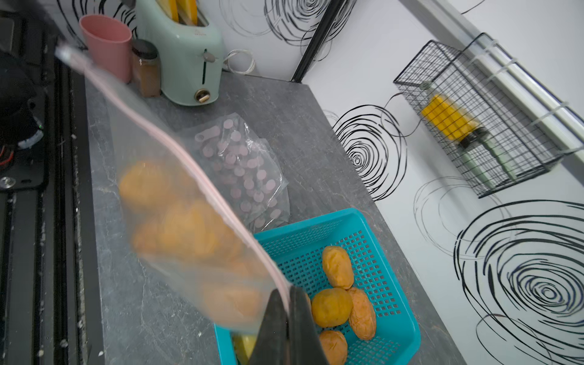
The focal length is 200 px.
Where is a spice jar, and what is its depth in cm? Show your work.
Position in the image: (144, 57)
Edge pixels: (132, 68), (159, 67)
Apparent span = √((159 − 132)² + (68 − 67)²) = 27 px
Actual span ≈ 5.5 cm
Distance from the camera = focal length × actual span ÷ apparent span = 200 × 5.5 ÷ 27 = 40.7 cm
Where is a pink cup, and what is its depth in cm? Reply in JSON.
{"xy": [106, 33], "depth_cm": 41.7}
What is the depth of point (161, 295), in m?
0.32
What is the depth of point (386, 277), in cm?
42.6
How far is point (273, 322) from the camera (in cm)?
7.1
